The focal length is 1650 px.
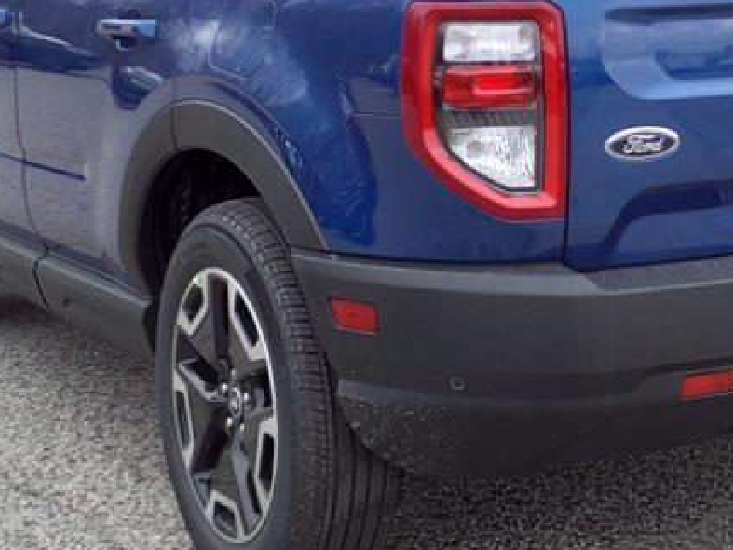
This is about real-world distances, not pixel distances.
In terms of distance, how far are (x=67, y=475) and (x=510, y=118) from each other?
2027 millimetres

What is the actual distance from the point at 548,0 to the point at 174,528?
1.77m

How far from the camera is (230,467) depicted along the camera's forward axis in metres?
3.57

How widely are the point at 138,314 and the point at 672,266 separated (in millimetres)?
1508

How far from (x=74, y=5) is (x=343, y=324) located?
148 centimetres

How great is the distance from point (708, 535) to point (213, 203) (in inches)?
53.8

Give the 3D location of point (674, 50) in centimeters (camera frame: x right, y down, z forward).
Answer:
(53, -39, 282)

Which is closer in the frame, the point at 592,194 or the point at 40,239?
the point at 592,194

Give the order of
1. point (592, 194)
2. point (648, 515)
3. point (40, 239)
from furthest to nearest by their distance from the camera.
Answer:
point (40, 239) → point (648, 515) → point (592, 194)

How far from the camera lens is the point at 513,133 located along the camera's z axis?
2780 mm

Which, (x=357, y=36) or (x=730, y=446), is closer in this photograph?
(x=357, y=36)

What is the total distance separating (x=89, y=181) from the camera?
4095 mm

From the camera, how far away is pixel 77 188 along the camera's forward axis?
165 inches

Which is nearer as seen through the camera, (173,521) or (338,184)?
(338,184)

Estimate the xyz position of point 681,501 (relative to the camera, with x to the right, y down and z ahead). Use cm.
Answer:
(75, 54, 394)

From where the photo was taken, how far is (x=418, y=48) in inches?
109

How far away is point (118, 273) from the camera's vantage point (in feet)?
13.3

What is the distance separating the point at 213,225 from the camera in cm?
341

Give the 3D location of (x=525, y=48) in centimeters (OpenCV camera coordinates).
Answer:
(27, -38, 274)

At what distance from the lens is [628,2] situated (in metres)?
2.77

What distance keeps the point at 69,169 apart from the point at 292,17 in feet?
4.23

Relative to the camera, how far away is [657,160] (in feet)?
9.25

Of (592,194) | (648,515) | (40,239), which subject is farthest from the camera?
(40,239)
